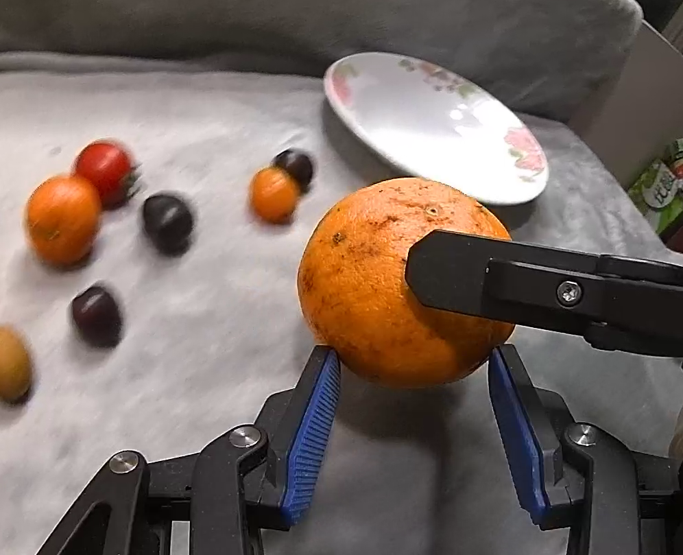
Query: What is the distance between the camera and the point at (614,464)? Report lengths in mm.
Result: 61mm.
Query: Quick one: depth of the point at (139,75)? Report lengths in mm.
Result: 254mm.
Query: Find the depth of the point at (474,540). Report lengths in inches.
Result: 5.5in.
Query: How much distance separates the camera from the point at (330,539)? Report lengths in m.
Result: 0.130m.
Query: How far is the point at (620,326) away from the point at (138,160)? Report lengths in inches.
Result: 9.1in.
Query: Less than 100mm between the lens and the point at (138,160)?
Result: No.
